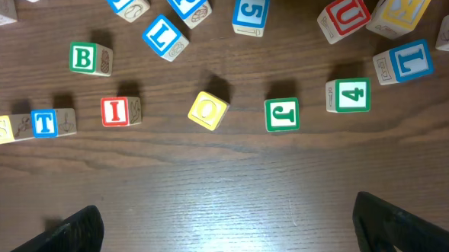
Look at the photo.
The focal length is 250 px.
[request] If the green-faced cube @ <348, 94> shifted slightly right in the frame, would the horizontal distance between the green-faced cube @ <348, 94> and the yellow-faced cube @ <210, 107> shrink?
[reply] No
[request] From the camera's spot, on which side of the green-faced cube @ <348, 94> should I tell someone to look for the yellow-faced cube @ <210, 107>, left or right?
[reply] Left
